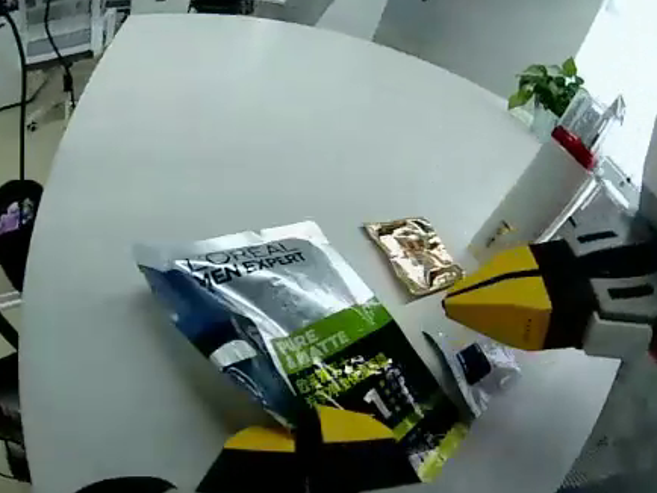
how far between the point at (274, 288) and the point at (200, 2)
Answer in mm. Roughly is fine. Spell it out.
two thousand seven hundred sixty-three millimetres
how far away is the point at (108, 50) from the camera in this shot
Answer in mm. Roughly is fine. Spell it out.
three hundred sixty-two millimetres
Say how far the point at (489, 150) is from the point at (146, 286). Answer in mm. Roughly is fine. Spell it out.
five hundred sixty millimetres
Could you figure out which of the point at (146, 286) and the point at (103, 436) is farther away?
the point at (146, 286)
the point at (73, 53) or the point at (274, 288) nearer to camera
the point at (274, 288)
What's the z-distance of the point at (200, 2) from the camera, in mm? Roughly is fine. Spell it out.
one thousand eight hundred twenty-seven millimetres
Range to the point at (489, 150), in mm? Roughly is fine. Spell it out.
five hundred three millimetres
